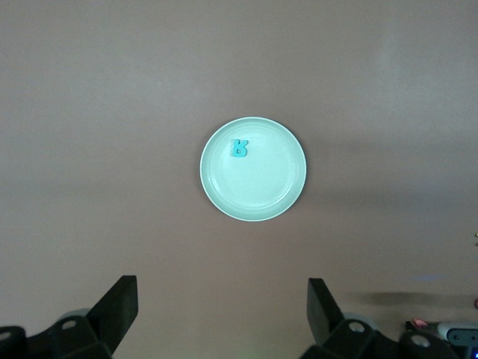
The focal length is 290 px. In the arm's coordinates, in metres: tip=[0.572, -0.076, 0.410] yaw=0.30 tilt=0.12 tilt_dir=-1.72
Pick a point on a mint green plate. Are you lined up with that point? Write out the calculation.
Mint green plate: at (252, 170)
Where the gripper would land: (246, 173)
Error right in the image ≈ 0.012 m
Error up in the image ≈ 0.007 m
Image right, in the arm's axes = (cos(yaw), sin(yaw)) = (cos(0.30), sin(0.30)) = (0.955, 0.296)
Image up, in the arm's axes = (-sin(yaw), cos(yaw)) = (-0.296, 0.955)
Move = error right · image right + error up · image up = 0.012 · (0.955, 0.296) + 0.007 · (-0.296, 0.955) = (0.009, 0.010) m
Goal = tip + move = (0.572, -0.076) + (0.009, 0.010) = (0.581, -0.066) m
Distance to move = √(0.009² + 0.010²) = 0.013 m
Lined up (within 0.02 m)? 0.013 < 0.02, so yes
